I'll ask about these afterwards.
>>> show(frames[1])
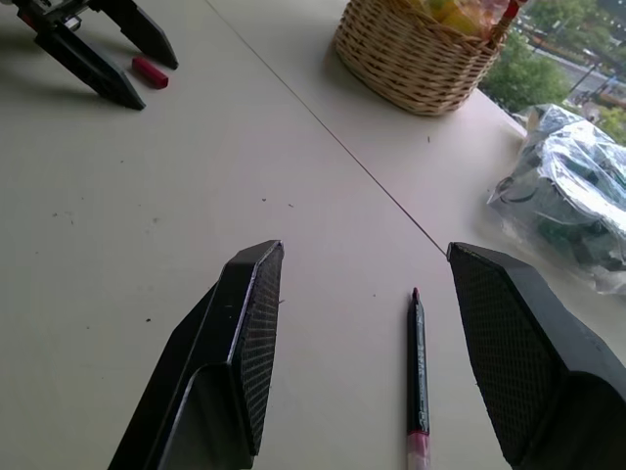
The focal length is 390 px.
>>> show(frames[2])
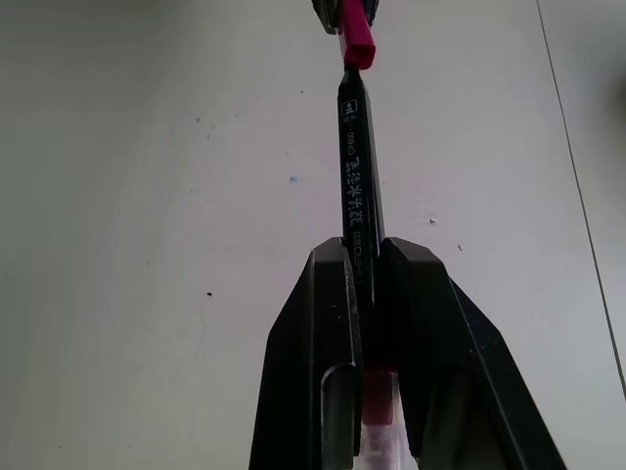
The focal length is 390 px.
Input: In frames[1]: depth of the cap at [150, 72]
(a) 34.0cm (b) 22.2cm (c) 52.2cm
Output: (a) 34.0cm
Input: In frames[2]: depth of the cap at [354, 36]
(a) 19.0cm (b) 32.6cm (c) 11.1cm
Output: (c) 11.1cm
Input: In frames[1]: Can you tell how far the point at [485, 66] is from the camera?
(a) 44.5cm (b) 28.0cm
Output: (a) 44.5cm
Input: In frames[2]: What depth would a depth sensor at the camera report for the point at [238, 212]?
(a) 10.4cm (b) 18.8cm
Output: (b) 18.8cm
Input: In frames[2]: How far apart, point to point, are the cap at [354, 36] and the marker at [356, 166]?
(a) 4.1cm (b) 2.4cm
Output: (a) 4.1cm
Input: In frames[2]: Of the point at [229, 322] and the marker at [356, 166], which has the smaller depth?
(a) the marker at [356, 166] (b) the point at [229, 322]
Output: (a) the marker at [356, 166]
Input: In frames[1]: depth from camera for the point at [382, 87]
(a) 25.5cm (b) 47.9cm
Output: (b) 47.9cm
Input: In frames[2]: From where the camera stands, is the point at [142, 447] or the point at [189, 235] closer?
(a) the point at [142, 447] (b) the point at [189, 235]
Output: (a) the point at [142, 447]
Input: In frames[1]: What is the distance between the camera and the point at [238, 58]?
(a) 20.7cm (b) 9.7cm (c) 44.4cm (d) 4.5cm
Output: (c) 44.4cm
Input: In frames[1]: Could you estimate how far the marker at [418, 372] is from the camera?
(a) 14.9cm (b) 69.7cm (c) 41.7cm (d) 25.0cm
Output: (d) 25.0cm
